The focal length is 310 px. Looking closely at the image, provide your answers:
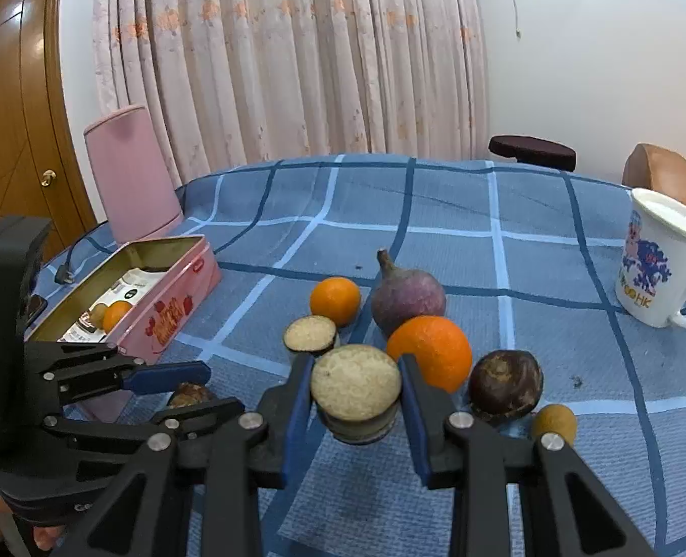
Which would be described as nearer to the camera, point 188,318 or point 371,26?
point 188,318

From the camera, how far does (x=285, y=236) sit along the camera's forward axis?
35.4 centimetres

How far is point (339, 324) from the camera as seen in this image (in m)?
0.216

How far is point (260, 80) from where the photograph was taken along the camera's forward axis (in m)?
1.053

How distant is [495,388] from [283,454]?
11.7cm

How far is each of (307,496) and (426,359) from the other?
0.092 metres

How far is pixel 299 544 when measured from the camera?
10.2 centimetres

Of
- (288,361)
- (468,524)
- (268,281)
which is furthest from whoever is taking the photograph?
(268,281)

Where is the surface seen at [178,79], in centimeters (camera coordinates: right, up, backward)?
(-58.7, 70.5, -81.5)

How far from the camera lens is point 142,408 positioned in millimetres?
172

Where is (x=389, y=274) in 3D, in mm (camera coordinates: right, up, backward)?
(30, 2, -196)

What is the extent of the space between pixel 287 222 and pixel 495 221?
9.92 inches

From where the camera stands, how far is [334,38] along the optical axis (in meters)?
1.090

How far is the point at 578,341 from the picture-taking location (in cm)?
17.2

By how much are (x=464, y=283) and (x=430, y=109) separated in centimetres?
188.9

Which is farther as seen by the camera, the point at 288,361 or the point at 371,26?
the point at 371,26

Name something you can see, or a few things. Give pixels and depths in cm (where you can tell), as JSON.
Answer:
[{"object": "small tan fruit", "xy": [555, 423], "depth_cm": 11.3}, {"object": "white printed mug", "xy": [666, 267]}, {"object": "dark round fruit", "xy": [505, 384], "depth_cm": 13.6}]

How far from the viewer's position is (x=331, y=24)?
105.6cm
